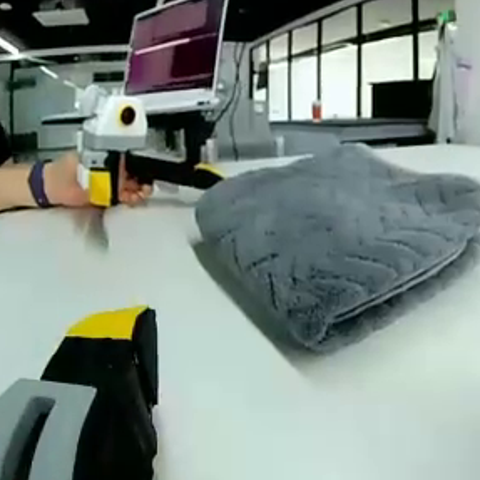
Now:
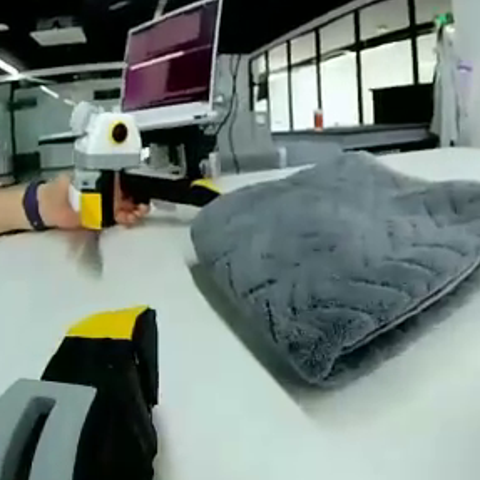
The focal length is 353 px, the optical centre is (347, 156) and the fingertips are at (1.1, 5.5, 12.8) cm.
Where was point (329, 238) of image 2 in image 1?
[326, 220]
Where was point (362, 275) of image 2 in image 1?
[356, 251]
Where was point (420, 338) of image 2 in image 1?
[405, 314]
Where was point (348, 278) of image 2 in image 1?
[344, 254]
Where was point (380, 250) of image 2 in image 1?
[372, 231]
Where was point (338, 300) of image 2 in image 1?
[334, 272]
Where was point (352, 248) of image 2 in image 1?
[347, 229]
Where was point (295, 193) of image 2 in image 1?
[295, 179]
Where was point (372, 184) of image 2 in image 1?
[368, 174]
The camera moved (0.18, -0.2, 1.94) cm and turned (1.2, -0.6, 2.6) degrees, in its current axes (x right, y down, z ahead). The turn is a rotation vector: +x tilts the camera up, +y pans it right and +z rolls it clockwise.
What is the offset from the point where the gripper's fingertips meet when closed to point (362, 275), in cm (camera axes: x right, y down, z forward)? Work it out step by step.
Same point in image 1: (356, 251)
Lens distortion: small
Corrected for the turn = (356, 251) rotated by (-1.2, 0.6, -2.6) degrees = (364, 258)
Parallax in y = 258 - 275 = -17 px
Pixels from centre = 258 - 156 = 102 px
Depth = (focal length * move down - pixels from centre * move ahead) / parallax = (353 * (-0.2) - 102 * 1.94) / (-17) = (-70.6 - 197.88) / (-17) = -268.48 / (-17) = 15.8 cm
Right of the camera ≈ 0.7 cm
Down from the camera ≈ 5.6 cm
Offset = (right, down, depth) - fingertips = (0.7, 5.6, 15.8) - (1.1, 5.5, 12.8) = (-0.4, 0.1, 3.0) cm
Between the fingers? no
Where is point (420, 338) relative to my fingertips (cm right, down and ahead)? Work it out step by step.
Same point in image 1: (405, 314)
Lens distortion: too large to triangulate
Depth by eye ≈ 16.3 cm
Right of the camera ≈ 3.8 cm
Down from the camera ≈ 9.5 cm
Offset = (right, down, depth) - fingertips = (3.8, 9.5, 16.3) - (1.1, 5.5, 12.8) = (2.7, 4.0, 3.5) cm
Between the fingers? no
